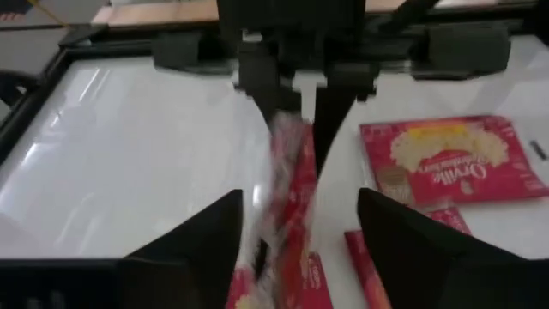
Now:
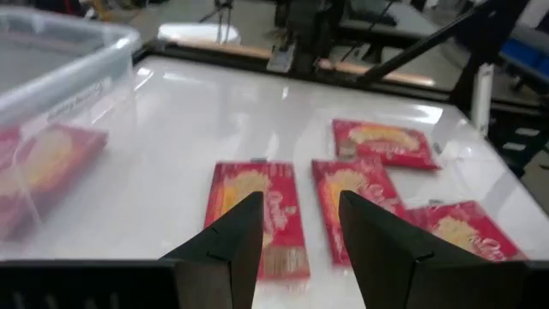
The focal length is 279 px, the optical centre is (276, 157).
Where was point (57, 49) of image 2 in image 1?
out of view
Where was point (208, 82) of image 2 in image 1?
[162, 91]
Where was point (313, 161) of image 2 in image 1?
[348, 236]
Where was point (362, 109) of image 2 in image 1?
[397, 83]
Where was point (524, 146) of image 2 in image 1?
out of view
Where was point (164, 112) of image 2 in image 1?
[106, 173]
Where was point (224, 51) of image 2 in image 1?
[178, 21]
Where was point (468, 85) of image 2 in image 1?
out of view
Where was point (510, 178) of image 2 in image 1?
out of view
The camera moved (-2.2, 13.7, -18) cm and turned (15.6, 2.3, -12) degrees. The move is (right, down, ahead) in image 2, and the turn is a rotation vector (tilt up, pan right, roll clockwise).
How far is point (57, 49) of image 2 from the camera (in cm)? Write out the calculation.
Same point in image 1: out of view, so can't triangulate
Depth ≈ 34.0 cm
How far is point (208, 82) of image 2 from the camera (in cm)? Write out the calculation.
Same point in image 1: (162, 91)
Lens distortion: small
Corrected for the turn = (162, 91) rotated by (-15.6, -2.3, 12) degrees = (161, 144)
Shift in y = 144 - 82 = 62 px
Pixels from centre = 144 - 157 = -13 px
Depth = (focal length × move down - pixels from centre × move ahead) / shift = (279 × 13.7 - (-13) × (-18)) / 62 = (3822.3 - 234) / 62 = 3588.3 / 62 = 57.9 cm
